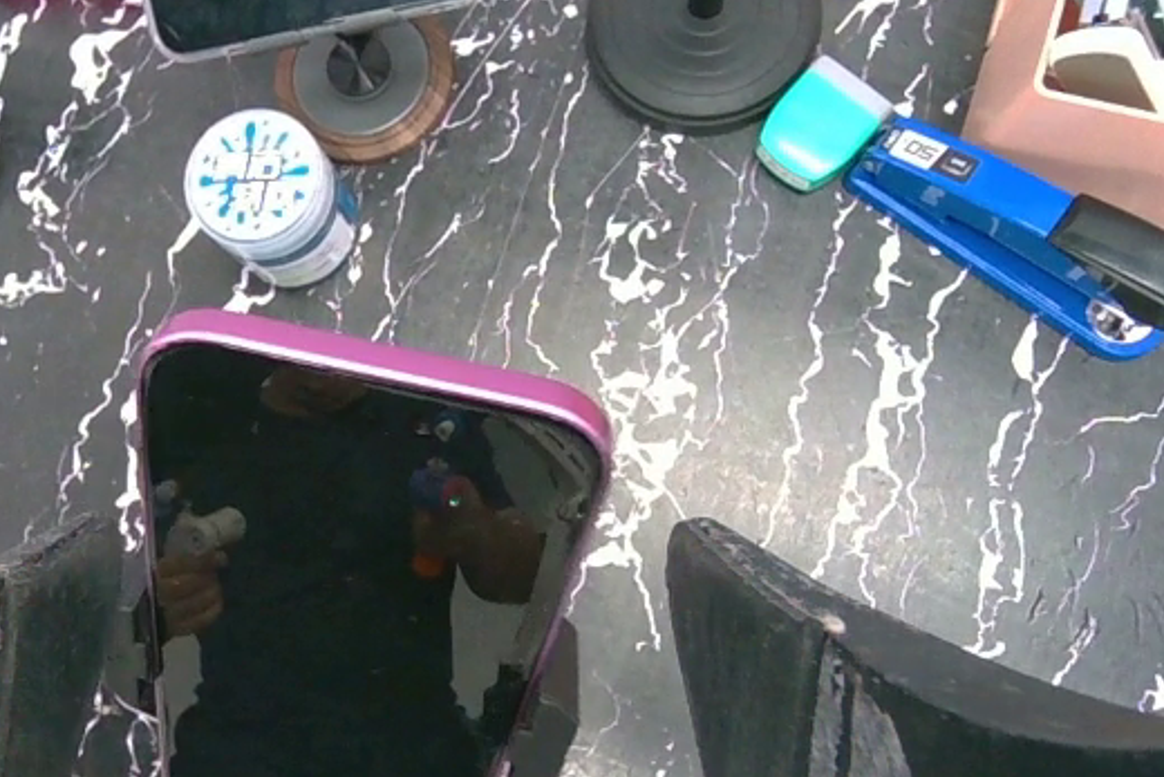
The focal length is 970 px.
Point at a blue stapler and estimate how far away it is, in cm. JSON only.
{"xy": [1075, 256], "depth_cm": 39.2}
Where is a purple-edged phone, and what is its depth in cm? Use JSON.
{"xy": [377, 475], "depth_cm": 14.5}
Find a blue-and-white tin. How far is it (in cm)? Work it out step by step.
Location: (269, 202)
Edges: (216, 127), (326, 276)
Size in the image = sqrt((326 - 216)**2 + (276 - 127)**2) = 185 px
True size ~ 8.5 cm
Distance = focal length * true size / size in the image = 970 * 8.5 / 185 = 44.6 cm
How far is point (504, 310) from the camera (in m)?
0.477
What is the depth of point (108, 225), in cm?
51.4
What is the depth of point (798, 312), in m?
0.456
